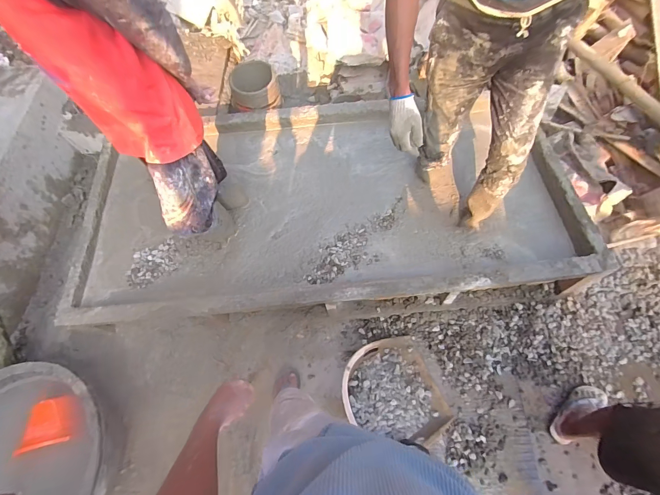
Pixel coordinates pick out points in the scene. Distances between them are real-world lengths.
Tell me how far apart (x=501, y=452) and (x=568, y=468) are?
0.24 metres

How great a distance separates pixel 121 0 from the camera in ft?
1.80

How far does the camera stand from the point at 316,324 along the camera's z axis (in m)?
1.39

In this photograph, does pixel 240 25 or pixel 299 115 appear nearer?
pixel 299 115

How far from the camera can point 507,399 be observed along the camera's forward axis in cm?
130.8

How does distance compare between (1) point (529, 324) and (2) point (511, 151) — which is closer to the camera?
(2) point (511, 151)

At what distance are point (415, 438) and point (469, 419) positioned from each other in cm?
23.7

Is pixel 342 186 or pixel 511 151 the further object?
pixel 342 186

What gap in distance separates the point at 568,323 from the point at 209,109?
1965 millimetres

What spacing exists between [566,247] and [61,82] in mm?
1588

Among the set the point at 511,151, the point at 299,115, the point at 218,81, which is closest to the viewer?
the point at 511,151

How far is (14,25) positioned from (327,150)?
108.8 centimetres

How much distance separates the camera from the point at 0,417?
1212 millimetres

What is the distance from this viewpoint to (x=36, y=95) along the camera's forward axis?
1528mm

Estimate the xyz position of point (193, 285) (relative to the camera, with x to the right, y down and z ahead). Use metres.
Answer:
(-0.544, 0.150, 1.290)

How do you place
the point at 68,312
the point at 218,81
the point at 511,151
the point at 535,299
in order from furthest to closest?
the point at 218,81 > the point at 535,299 > the point at 68,312 > the point at 511,151

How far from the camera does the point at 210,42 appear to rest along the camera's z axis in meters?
1.82

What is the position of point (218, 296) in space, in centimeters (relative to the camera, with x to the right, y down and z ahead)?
(-43.1, 19.1, 125.2)

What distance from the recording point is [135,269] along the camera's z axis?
1.30 meters

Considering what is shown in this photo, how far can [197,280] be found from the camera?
1.30 metres

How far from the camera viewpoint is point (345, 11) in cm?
178.9

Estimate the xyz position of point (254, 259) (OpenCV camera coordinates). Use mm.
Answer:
(-311, 49, 1325)

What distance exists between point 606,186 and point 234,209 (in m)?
1.55
